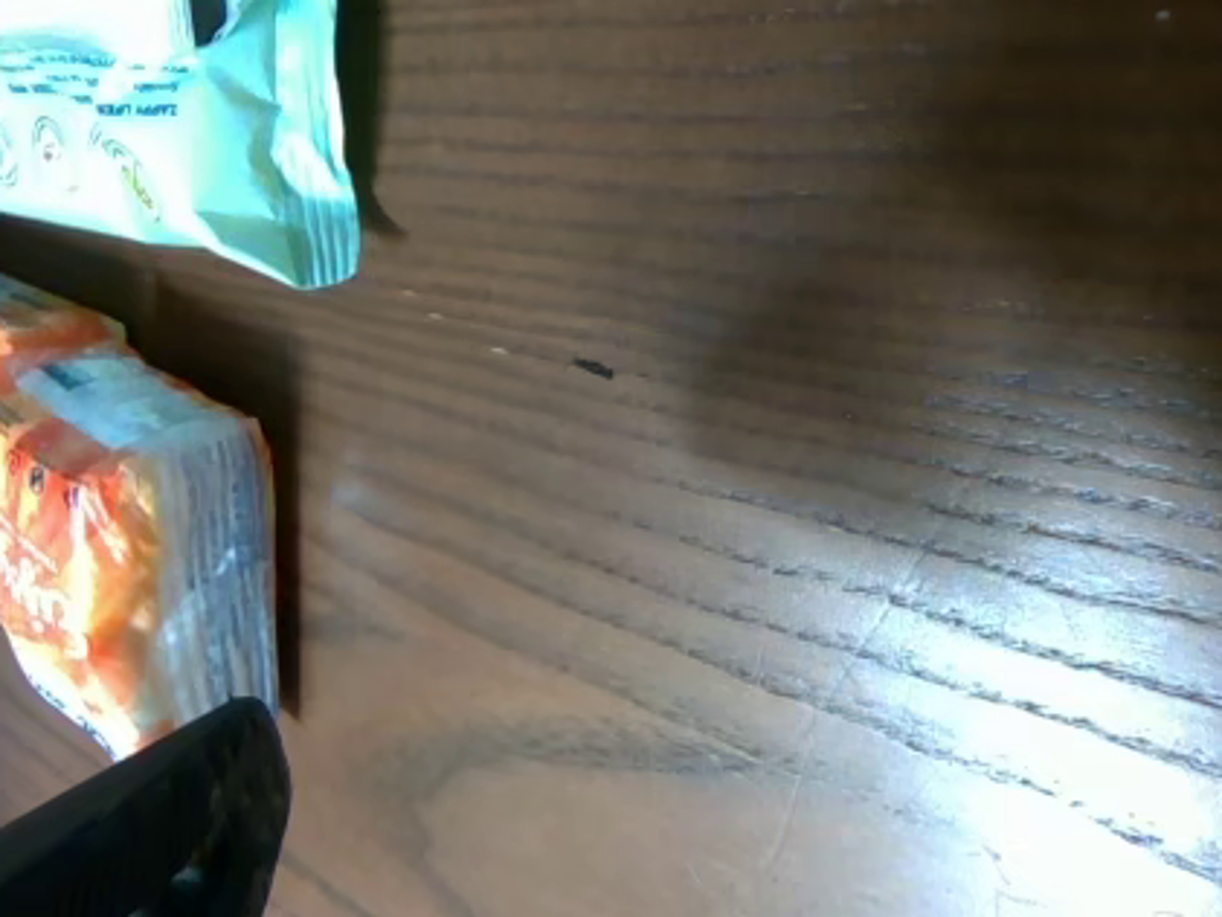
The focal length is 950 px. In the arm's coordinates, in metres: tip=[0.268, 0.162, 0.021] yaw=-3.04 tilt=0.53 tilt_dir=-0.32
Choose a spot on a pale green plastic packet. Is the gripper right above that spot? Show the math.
Pale green plastic packet: at (105, 33)
Spot straight below the gripper: (866, 636)
Offset right in the image: about -0.109 m
Offset up in the image: about 0.079 m
Image right, in the arm's axes = (cos(yaw), sin(yaw)) = (cos(-3.04), sin(-3.04)) = (-0.995, -0.101)
Image up, in the arm's axes = (-sin(yaw), cos(yaw)) = (0.101, -0.995)
Move = offset right * image right + offset up * image up = -0.109 * (-0.995, -0.101) + 0.079 * (0.101, -0.995) = (0.116, -0.068) m
Goal = tip + move = (0.268, 0.162) + (0.116, -0.068) = (0.384, 0.094) m
Distance to move = sqrt(0.116^2 + (-0.068)^2) = 0.134 m
Lined up (within 0.02 m)? 0.134 >= 0.02, so no
